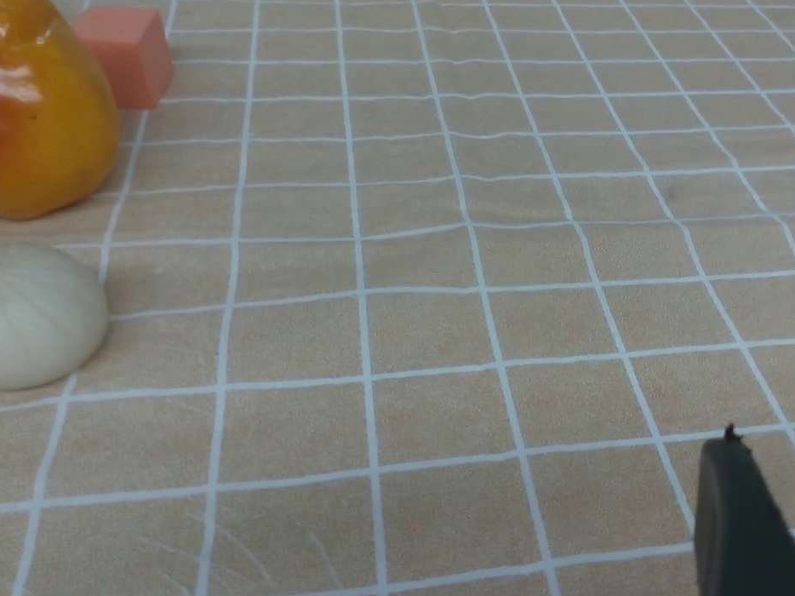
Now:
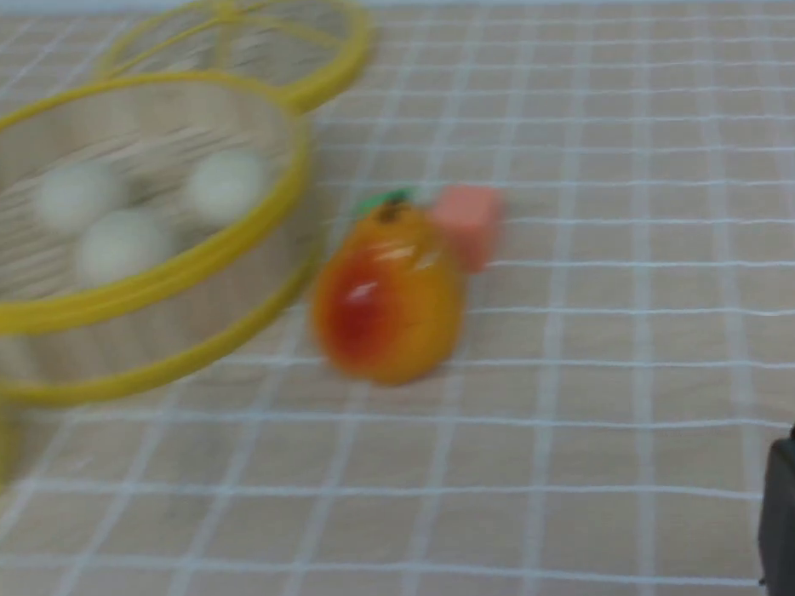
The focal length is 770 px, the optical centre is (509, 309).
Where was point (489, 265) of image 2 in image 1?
[160, 102]
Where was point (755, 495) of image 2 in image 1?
[485, 288]
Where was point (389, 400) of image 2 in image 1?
[19, 236]
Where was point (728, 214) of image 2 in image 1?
[436, 57]
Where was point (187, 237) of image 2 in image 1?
out of view
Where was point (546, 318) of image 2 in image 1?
[232, 147]
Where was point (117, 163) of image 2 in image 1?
out of view
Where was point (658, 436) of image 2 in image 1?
[372, 245]
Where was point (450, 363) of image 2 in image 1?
[107, 195]
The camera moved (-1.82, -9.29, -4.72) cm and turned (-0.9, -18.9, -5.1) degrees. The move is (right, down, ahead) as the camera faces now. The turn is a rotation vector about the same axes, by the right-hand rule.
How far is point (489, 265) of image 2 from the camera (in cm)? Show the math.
In image 1: (160, 102)
Lens distortion: small
Corrected for the turn = (160, 102) rotated by (0.9, 18.9, 5.1) degrees = (452, 89)
Shift in y = 89 - 265 = -176 px
Pixels from centre = 89 - 309 = -220 px
Depth = (focal length * move down - pixels from centre * move ahead) / shift = (770 * (-9.29) - (-220) * (-4.72)) / (-176) = (-7153.3 - 1038.4) / (-176) = -8191.7 / (-176) = 46.5 cm
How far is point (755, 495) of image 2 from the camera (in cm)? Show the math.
In image 1: (485, 288)
Lens distortion: small
Corrected for the turn = (485, 288) rotated by (0.9, 18.9, 5.1) degrees = (748, 284)
Shift in y = 284 - 495 = -211 px
Pixels from centre = 284 - 309 = -25 px
Depth = (focal length * move down - pixels from centre * move ahead) / shift = (770 * (-9.29) - (-25) * (-4.72)) / (-211) = (-7153.3 - 118) / (-211) = -7271.3 / (-211) = 34.5 cm
